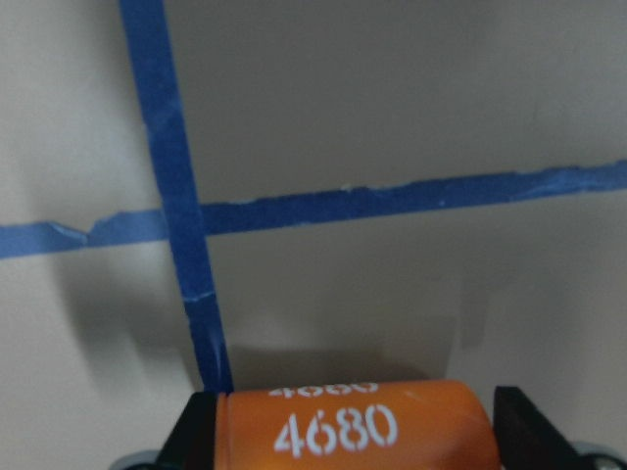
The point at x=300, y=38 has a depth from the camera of 0.114 m.
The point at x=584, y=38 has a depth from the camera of 0.124 m.
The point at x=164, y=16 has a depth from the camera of 0.108 m.
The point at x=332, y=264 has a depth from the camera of 0.142 m.
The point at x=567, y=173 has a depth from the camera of 0.141 m.
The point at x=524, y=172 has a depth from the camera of 0.139 m.
